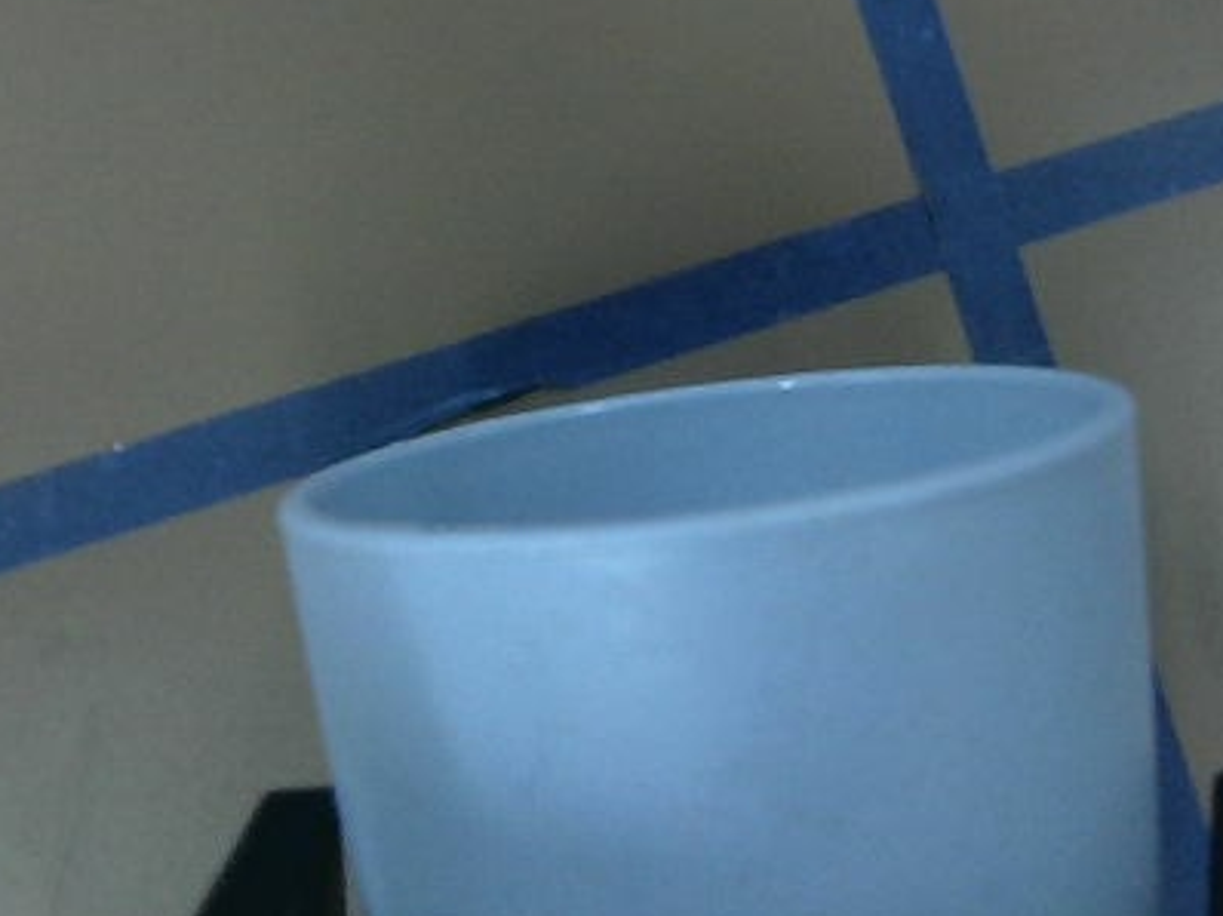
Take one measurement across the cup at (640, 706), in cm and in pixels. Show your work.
Real span ≈ 7.3 cm
Edges: (318, 712), (1154, 697)
Apparent span = sqrt((1154 - 318)^2 + (712 - 697)^2) = 836 px
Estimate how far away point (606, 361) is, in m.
0.17
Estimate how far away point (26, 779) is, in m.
0.17
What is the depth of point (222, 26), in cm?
17.2
